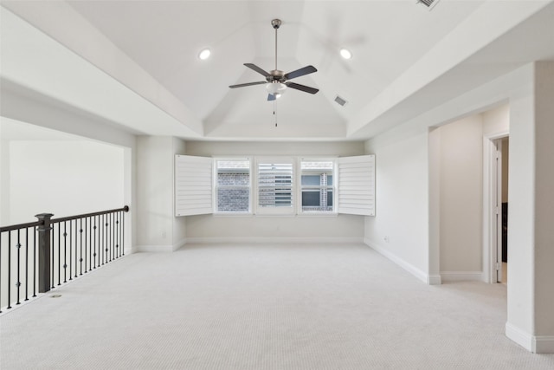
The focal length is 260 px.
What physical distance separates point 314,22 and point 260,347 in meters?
3.62

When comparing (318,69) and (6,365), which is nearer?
(6,365)

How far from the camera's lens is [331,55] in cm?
366

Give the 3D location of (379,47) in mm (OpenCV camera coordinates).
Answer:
(1147, -1540, 2961)

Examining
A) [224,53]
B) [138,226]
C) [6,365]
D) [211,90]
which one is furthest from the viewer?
[138,226]

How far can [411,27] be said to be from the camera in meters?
2.47

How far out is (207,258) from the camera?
502cm

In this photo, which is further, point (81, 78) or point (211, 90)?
point (211, 90)

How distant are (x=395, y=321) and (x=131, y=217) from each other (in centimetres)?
500

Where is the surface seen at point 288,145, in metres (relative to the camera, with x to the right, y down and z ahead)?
(0.28, -0.96, 6.37)

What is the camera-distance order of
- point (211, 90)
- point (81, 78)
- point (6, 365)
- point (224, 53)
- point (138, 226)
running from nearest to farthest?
1. point (6, 365)
2. point (81, 78)
3. point (224, 53)
4. point (211, 90)
5. point (138, 226)

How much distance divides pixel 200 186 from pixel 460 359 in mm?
5252

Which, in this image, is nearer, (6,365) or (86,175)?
(6,365)

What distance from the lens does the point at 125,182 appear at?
5371mm

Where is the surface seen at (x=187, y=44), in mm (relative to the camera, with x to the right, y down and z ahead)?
(-1041, -1629, 3074)

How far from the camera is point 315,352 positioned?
223cm

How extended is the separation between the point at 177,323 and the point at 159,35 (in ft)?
9.63

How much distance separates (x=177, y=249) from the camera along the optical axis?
5.66 metres

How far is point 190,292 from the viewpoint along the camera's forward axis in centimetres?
346

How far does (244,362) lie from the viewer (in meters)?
2.11

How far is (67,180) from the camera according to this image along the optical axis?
5.73 metres

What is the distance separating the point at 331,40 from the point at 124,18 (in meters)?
2.32

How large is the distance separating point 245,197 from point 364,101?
11.4 feet
